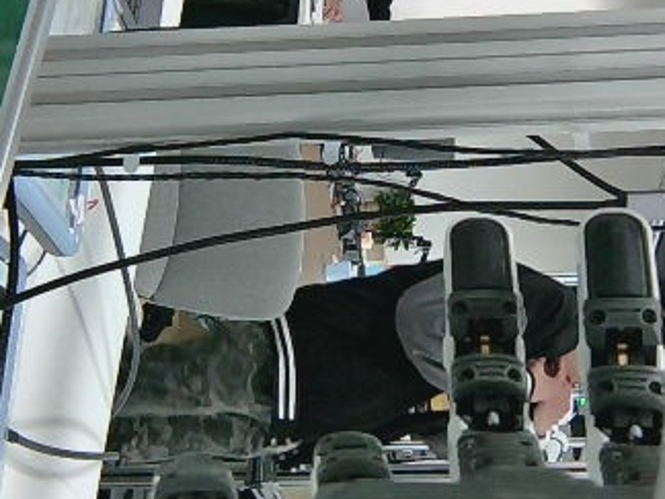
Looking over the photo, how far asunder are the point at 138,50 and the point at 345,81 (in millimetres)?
111

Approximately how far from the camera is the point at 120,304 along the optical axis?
1.224m

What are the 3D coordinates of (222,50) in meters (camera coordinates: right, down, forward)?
(-0.056, -0.103, 0.495)

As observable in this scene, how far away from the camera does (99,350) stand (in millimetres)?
1153

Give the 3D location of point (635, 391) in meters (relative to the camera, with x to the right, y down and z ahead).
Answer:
(0.067, 0.031, 0.207)

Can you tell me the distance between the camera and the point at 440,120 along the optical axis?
46.5 cm

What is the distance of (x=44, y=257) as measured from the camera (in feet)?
3.256

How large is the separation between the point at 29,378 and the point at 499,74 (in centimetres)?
65.5

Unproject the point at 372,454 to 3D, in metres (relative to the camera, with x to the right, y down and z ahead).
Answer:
(0.009, 0.046, 0.214)

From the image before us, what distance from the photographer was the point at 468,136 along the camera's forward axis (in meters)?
0.472

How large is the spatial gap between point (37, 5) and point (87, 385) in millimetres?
811

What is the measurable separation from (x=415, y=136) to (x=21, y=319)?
1.735 feet

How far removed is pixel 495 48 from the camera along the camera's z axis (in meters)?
0.467

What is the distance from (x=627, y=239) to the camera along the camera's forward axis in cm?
22.7

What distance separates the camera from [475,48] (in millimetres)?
470

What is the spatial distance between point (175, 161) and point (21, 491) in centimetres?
52.6

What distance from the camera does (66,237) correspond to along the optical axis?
0.832 metres
